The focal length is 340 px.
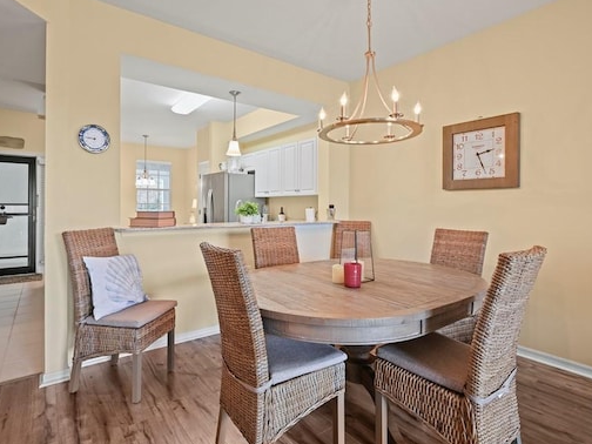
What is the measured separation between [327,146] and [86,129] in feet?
9.18

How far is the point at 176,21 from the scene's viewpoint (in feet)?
8.86

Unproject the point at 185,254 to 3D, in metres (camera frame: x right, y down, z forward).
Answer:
(-0.98, 0.28, 2.95)

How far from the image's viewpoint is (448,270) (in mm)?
2333

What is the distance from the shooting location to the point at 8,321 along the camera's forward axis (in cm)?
335

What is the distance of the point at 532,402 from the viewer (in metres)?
2.17

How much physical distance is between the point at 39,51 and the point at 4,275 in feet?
14.5

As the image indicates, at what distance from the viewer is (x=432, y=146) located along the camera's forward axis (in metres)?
3.37

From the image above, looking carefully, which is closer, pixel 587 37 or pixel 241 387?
pixel 241 387

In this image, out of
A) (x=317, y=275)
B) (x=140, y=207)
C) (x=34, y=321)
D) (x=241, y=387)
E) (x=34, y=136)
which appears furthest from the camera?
(x=140, y=207)

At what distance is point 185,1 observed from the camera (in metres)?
2.43

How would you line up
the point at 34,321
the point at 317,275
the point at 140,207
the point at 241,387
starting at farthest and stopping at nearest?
the point at 140,207, the point at 34,321, the point at 317,275, the point at 241,387

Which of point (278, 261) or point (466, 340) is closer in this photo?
point (466, 340)

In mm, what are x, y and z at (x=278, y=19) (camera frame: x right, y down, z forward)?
(-143, -1634, 2705)

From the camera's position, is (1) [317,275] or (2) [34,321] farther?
(2) [34,321]

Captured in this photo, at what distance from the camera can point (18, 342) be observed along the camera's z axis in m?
2.83

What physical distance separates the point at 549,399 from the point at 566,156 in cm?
165

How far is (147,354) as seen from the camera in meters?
2.71

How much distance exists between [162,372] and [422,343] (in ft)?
5.77

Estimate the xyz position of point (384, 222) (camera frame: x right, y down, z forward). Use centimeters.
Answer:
(96, 0, 382)

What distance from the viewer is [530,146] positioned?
2.75 metres

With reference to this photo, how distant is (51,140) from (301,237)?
245 cm

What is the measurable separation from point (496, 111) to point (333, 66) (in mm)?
1631
